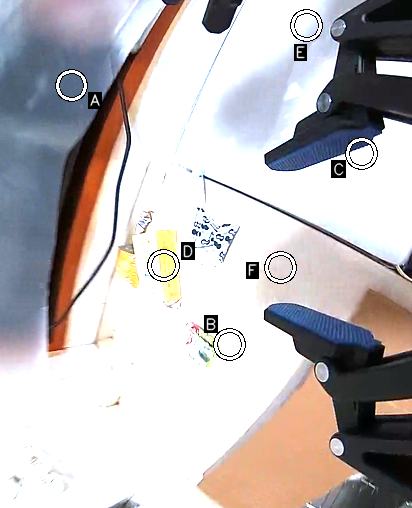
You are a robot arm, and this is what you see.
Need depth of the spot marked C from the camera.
0.270 m
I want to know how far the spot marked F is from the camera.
0.336 m
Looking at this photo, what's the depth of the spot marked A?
0.233 m
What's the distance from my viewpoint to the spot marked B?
0.380 m
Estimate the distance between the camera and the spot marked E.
0.292 m
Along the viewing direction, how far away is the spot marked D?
0.414 m
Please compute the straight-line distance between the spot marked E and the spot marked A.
0.363 m
